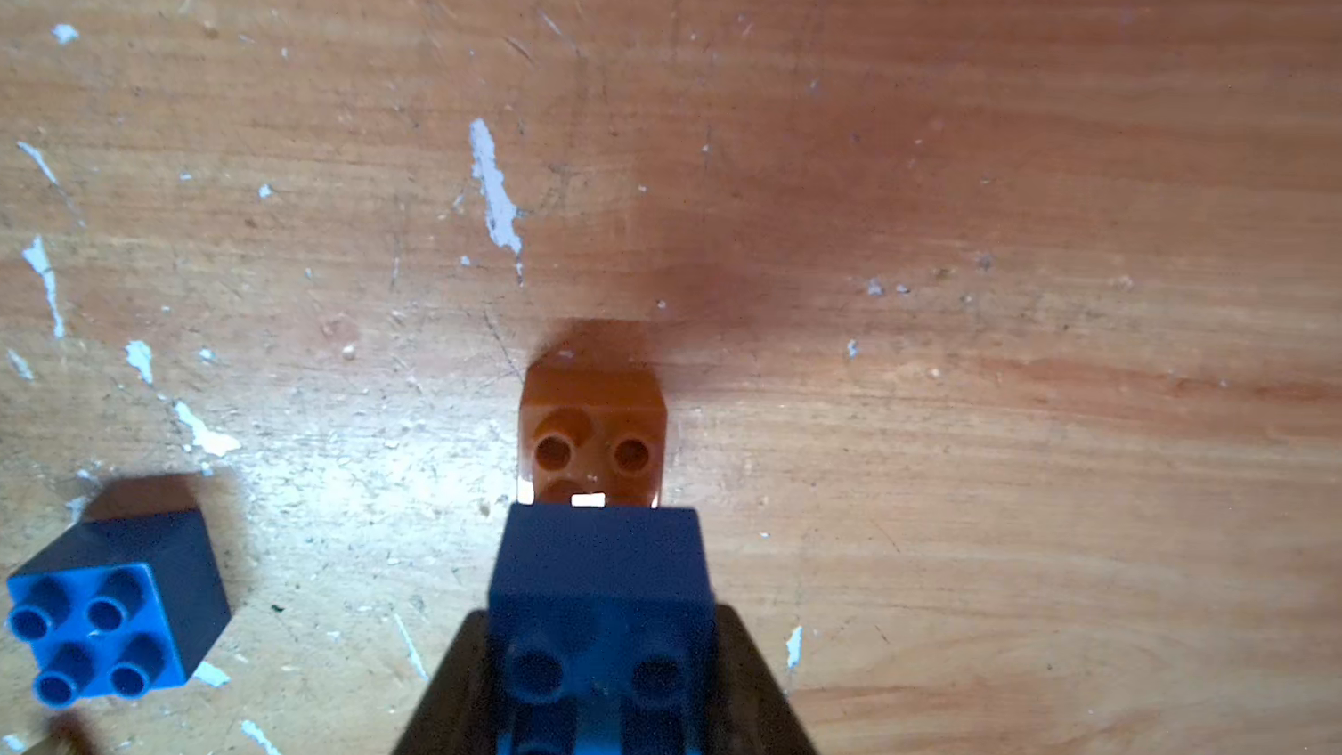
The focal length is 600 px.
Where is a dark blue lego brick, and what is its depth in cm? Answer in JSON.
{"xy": [597, 588], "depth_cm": 8.3}
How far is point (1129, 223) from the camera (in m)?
0.142
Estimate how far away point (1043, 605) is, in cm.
16.7
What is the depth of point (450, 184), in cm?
13.3
